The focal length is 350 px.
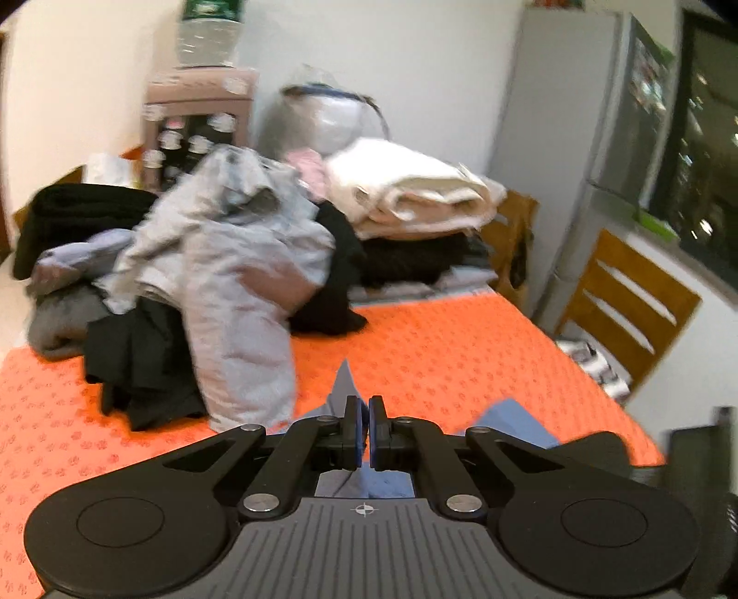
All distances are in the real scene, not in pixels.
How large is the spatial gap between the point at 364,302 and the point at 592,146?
3.484 ft

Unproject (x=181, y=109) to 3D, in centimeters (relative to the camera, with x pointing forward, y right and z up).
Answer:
(60.1, -42.1, 48.4)

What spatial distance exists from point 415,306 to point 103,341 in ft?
1.35

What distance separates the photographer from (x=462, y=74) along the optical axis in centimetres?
104.7

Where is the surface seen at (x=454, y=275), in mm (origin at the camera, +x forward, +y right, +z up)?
(558, 150, 74)

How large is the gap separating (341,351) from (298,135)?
0.58m

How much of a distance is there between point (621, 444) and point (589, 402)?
1.010 ft

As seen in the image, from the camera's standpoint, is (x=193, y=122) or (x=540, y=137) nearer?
(x=193, y=122)

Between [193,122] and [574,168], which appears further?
[574,168]

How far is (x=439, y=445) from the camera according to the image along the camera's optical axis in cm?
8.4

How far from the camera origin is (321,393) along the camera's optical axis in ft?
1.12

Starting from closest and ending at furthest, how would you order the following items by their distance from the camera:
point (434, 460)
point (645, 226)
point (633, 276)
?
point (434, 460) → point (633, 276) → point (645, 226)

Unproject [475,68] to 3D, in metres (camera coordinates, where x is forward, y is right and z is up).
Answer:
(1.044, 0.438, 0.998)

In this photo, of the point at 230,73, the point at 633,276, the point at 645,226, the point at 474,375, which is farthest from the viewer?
the point at 645,226

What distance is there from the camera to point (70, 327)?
0.917 ft

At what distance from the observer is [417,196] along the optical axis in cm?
41.6

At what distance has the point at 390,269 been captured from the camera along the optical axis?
0.48 metres

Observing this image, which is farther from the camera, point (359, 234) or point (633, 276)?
point (633, 276)

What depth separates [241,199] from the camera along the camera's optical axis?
0.33 m

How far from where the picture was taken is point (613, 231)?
45.46 inches

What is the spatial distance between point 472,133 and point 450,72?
28.7 cm

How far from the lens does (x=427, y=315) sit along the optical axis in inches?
19.50

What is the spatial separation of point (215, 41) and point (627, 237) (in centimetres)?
178.3
